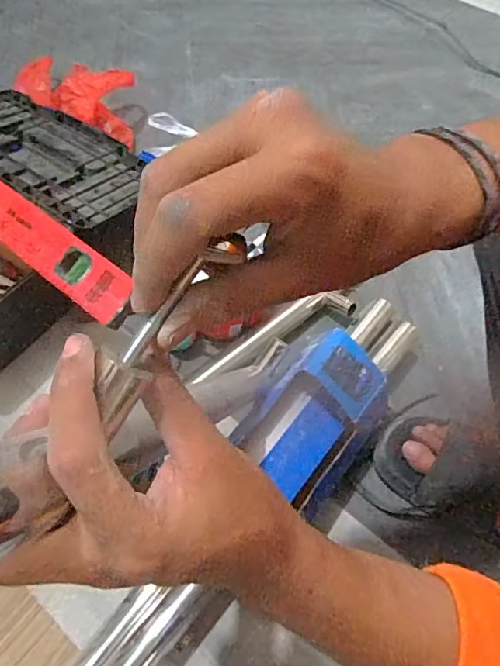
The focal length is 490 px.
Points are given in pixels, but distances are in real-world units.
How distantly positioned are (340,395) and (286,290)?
14.71 inches

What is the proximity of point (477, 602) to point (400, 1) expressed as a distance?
1453mm

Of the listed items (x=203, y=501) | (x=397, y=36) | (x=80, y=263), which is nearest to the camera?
(x=203, y=501)

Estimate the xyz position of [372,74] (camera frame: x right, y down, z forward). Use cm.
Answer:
(27.1, -58.8, 113.3)

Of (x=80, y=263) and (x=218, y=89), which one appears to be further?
(x=218, y=89)

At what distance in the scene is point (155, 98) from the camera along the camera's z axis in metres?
1.028

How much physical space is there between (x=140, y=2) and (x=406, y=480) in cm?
126.2

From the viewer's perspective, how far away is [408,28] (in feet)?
4.044

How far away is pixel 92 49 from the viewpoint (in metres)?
1.093

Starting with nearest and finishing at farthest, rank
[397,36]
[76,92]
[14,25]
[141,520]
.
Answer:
[141,520]
[76,92]
[14,25]
[397,36]

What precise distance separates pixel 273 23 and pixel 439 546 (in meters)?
1.198

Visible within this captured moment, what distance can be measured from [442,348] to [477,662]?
0.529m

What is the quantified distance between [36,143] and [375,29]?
91.2cm

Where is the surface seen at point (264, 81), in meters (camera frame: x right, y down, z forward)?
(0.027, -0.569, 1.103)

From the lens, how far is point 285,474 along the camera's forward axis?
1.773ft

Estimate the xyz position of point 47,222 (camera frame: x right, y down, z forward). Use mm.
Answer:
(-243, -132, 561)

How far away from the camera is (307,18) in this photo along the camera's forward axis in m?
1.241

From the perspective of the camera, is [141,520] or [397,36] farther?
[397,36]

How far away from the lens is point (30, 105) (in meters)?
0.816

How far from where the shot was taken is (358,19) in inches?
49.28

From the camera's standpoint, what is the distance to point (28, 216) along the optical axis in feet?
1.855

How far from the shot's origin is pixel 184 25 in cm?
114.8

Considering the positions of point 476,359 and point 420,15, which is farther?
point 420,15
